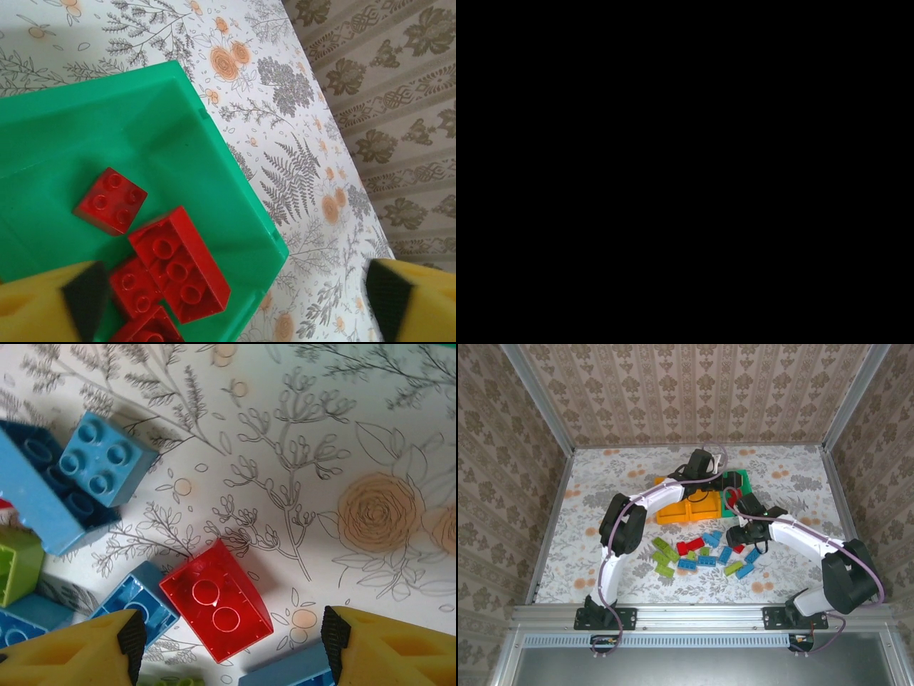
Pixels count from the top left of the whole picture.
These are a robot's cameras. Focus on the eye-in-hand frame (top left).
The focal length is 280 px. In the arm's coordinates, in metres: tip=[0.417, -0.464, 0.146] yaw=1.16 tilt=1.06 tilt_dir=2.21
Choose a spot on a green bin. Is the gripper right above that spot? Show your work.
Green bin: at (107, 121)
Going straight down, the gripper lands at: (123, 280)
Offset right in the picture ~ -0.030 m
Offset up in the picture ~ 0.085 m
Picture right, in the arm's axes = (cos(yaw), sin(yaw)) = (cos(1.16), sin(1.16)) = (0.399, 0.917)
Picture up, in the arm's axes = (-sin(yaw), cos(yaw)) = (-0.917, 0.399)
Move = offset right * picture right + offset up * picture up = -0.030 * (0.399, 0.917) + 0.085 * (-0.917, 0.399) = (-0.090, 0.006) m
Goal = tip + move = (0.417, -0.464) + (-0.090, 0.006) = (0.327, -0.458) m
Distance to move = sqrt((-0.090)**2 + 0.006**2) = 0.090 m
Lined up (within 0.02 m)? 0.090 >= 0.02, so no
